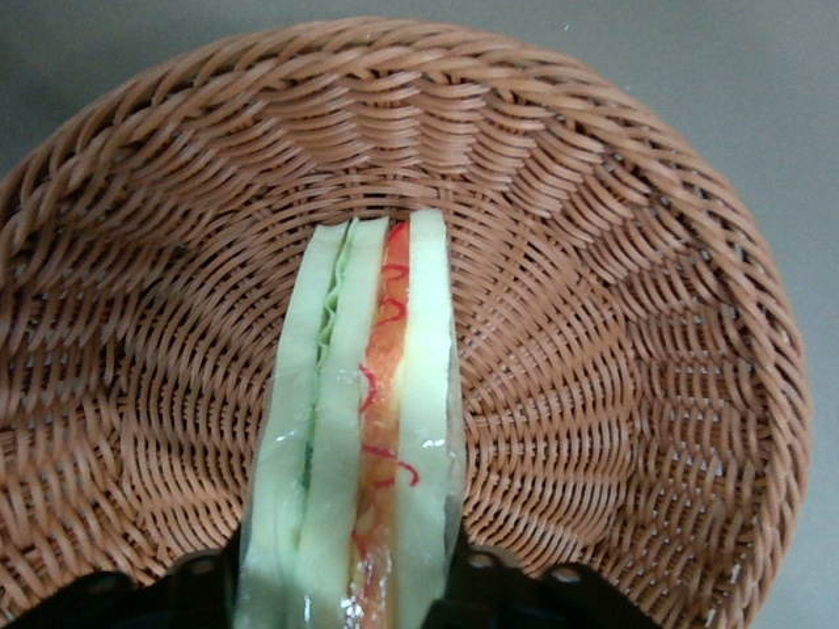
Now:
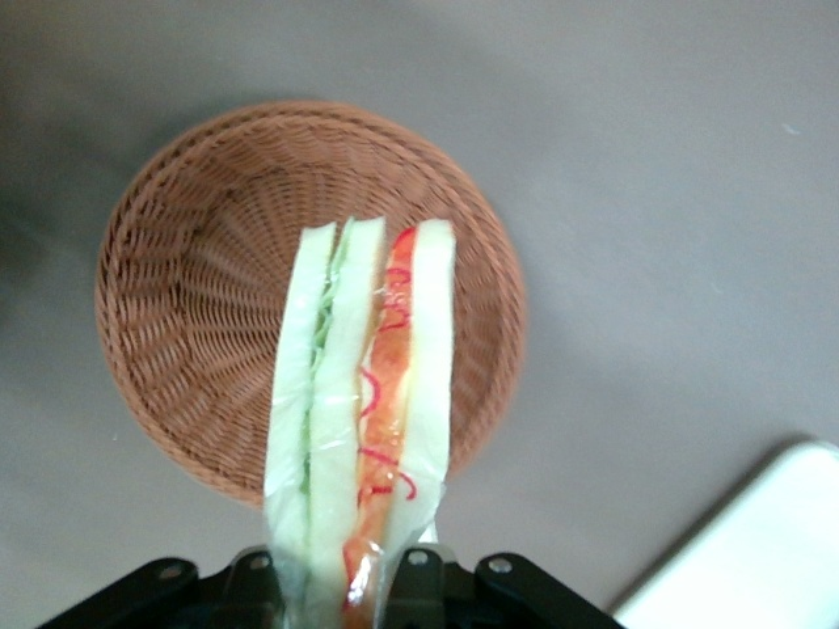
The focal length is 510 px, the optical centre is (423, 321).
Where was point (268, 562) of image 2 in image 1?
on the gripper
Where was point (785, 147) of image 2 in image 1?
out of view
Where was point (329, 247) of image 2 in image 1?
moved
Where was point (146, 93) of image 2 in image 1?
out of view
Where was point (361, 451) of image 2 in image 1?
moved
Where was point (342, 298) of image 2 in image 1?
moved
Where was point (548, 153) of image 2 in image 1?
[812, 235]
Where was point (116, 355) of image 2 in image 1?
out of view
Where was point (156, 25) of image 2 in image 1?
out of view
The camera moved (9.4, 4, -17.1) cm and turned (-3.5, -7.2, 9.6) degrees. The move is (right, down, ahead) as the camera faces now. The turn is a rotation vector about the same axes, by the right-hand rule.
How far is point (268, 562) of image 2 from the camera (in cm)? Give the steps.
In image 1: it moves with the camera, so can't triangulate
Depth ≈ 11.5 cm
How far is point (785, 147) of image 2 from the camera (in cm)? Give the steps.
In image 1: out of view, so can't triangulate
Depth ≈ 35.9 cm
